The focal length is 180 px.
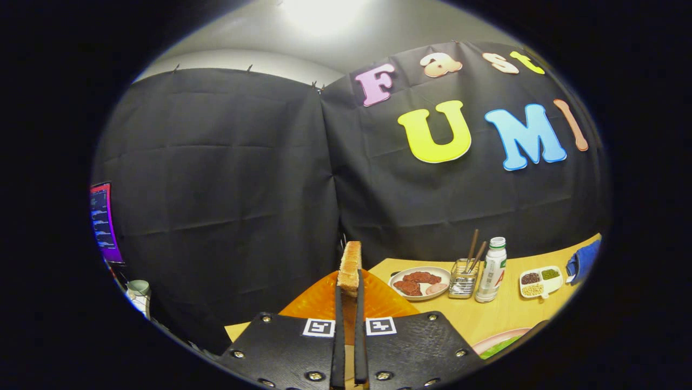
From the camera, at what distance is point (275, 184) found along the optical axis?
79.7 centimetres

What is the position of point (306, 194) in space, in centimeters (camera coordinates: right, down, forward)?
(-23.4, -4.7, 91.1)

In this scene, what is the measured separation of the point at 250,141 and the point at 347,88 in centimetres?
79.6

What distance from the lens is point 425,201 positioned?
0.729 metres

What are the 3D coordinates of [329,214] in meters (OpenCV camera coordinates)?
(-0.123, 0.082, 0.988)

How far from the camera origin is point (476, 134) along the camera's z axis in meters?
0.560

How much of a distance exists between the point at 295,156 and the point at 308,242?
0.523 meters

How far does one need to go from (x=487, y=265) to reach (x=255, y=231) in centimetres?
82.4

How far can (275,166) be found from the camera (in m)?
0.811

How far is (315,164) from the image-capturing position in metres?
0.990

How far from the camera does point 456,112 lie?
1.964ft

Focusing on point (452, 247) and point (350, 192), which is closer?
point (452, 247)

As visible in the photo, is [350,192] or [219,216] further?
[350,192]

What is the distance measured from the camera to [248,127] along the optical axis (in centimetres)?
72.0

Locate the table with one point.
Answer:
(502, 314)

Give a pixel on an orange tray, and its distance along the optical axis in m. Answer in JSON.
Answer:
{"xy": [319, 300], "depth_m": 0.091}

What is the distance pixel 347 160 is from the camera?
1002 millimetres

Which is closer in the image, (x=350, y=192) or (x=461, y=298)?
(x=461, y=298)

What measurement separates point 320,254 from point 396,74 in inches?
50.48
